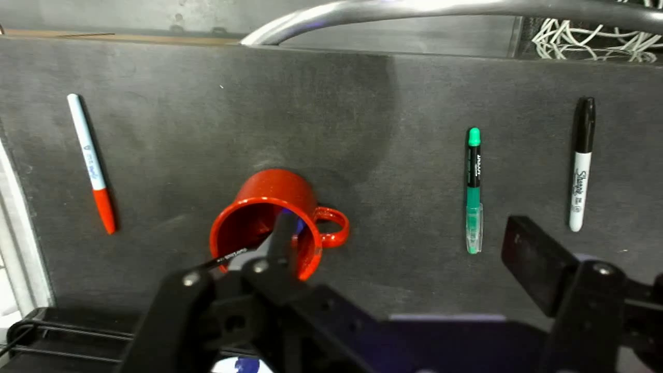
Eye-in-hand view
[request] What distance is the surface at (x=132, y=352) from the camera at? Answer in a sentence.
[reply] The camera sees the surface at (x=132, y=352) at a depth of 8.0 centimetres.
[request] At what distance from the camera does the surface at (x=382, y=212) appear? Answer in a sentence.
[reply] The distance from the camera to the surface at (x=382, y=212) is 38.6 centimetres.
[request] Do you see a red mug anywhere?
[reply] yep
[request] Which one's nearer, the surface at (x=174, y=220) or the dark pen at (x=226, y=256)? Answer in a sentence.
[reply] Of the surface at (x=174, y=220) and the dark pen at (x=226, y=256), the camera is closer to the dark pen at (x=226, y=256).
